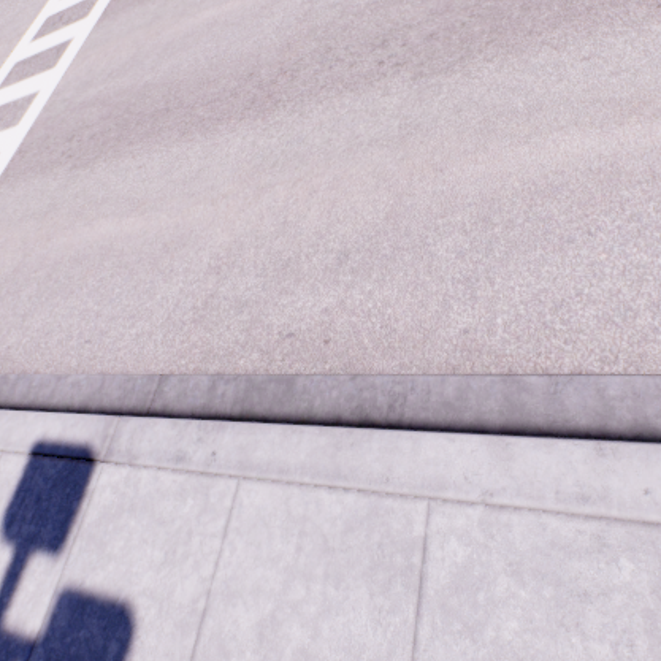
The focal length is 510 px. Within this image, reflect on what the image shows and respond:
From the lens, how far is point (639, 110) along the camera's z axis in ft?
10.3

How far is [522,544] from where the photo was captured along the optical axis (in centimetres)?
233

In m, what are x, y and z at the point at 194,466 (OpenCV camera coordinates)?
(-0.85, 0.86, 3.51)

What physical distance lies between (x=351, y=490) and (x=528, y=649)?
1.11 meters

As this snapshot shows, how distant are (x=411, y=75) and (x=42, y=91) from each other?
7565 mm

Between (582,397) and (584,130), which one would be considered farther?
(584,130)

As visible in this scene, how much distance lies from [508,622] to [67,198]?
681 centimetres

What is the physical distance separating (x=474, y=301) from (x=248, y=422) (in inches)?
65.7

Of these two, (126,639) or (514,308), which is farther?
(126,639)

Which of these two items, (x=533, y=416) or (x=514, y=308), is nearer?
(x=533, y=416)

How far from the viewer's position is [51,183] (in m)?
7.27

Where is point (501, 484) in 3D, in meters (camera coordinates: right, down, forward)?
(0.84, 0.74, 2.45)

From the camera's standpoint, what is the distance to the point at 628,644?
1.99 m

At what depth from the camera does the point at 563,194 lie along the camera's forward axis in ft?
10.5

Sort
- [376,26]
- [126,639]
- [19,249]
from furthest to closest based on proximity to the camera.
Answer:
1. [19,249]
2. [376,26]
3. [126,639]

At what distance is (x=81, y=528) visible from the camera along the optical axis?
3.83 meters

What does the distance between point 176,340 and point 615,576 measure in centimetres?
366

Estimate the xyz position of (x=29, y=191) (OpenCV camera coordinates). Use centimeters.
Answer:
(-411, -198, 751)

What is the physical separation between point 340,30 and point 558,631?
573 centimetres

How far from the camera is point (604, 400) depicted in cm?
253

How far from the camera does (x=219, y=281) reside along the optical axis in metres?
4.63

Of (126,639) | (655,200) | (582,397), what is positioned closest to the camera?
(582,397)

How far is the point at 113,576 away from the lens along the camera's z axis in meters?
3.51
